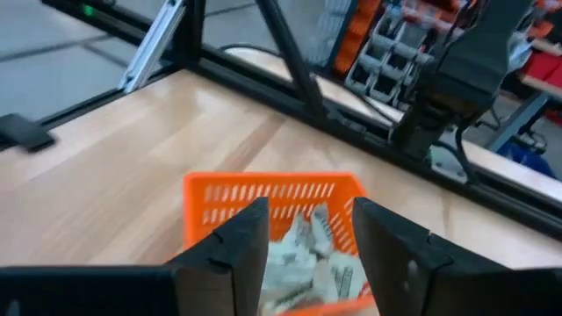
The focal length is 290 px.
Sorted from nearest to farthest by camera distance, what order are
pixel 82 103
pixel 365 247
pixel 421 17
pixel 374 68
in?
pixel 365 247 → pixel 82 103 → pixel 421 17 → pixel 374 68

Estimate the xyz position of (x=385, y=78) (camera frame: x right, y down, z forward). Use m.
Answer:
(0.675, -0.537, 1.876)

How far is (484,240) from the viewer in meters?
0.329

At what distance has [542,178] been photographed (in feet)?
1.546

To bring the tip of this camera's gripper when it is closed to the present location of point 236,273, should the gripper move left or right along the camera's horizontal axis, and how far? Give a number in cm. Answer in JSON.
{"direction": "left", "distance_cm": 2.1}

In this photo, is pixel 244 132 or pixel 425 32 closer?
pixel 244 132

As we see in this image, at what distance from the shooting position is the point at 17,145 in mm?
254

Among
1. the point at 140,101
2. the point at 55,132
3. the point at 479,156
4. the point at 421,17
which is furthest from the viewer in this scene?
the point at 421,17

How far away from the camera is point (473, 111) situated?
315 millimetres

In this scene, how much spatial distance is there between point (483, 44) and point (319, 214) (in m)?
0.251

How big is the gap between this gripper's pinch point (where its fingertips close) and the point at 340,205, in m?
0.164

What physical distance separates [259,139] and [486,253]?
290 millimetres

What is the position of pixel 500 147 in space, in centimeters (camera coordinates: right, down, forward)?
(171.4, -9.3, 221.7)

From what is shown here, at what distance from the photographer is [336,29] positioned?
2.180 meters

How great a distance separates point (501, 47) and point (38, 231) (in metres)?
0.448

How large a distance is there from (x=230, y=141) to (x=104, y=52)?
0.256 metres

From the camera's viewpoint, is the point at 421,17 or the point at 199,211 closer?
the point at 199,211

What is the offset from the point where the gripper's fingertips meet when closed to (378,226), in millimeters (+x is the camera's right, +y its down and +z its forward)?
(17, 1, -26)

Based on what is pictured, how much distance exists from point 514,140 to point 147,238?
302.8cm

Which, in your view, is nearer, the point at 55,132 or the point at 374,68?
the point at 55,132

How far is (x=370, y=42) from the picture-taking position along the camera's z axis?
186.6cm

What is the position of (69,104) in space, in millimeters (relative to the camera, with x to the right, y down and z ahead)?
(-233, -60, 309)

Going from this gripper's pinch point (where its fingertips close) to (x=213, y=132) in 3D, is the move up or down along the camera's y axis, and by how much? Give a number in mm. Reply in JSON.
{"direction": "up", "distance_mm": 51}

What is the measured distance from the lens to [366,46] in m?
1.889

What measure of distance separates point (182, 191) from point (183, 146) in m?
0.066

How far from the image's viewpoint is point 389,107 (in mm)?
514

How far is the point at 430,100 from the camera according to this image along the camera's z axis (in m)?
0.333
